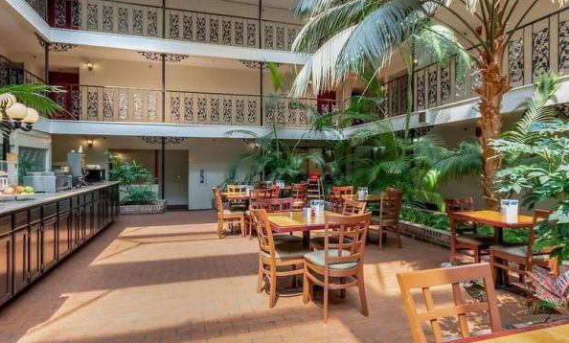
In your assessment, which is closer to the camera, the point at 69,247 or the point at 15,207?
the point at 15,207

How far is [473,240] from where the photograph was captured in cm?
463

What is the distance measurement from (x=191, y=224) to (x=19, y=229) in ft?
17.7

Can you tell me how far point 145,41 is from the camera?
10527 millimetres

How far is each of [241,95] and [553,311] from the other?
11.2 metres

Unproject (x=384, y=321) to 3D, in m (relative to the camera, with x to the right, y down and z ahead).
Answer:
(0.98, 1.46, 3.46)

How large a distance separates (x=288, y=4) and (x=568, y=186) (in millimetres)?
12910

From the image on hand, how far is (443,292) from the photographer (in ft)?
13.7

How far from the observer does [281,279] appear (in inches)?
186

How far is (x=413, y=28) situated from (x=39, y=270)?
5.50m

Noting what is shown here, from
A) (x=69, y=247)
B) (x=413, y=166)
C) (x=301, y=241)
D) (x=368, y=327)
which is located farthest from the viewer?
(x=413, y=166)

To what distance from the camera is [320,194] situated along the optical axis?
11095 millimetres

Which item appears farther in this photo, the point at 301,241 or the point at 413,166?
the point at 413,166

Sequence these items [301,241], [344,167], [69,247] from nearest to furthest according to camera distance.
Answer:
[301,241] < [69,247] < [344,167]

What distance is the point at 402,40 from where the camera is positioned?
4211mm

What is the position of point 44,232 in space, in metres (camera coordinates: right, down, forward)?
(-3.13, 0.79, 4.66)

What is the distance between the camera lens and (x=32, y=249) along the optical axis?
4298 mm

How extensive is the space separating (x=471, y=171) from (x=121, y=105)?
419 inches

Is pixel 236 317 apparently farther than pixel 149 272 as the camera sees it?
No

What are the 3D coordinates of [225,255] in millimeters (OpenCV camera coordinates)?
(-1009, 1439, 6117)

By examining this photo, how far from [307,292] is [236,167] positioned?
762 centimetres

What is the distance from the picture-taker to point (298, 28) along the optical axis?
13009 millimetres

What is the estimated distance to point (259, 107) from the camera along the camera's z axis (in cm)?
1301
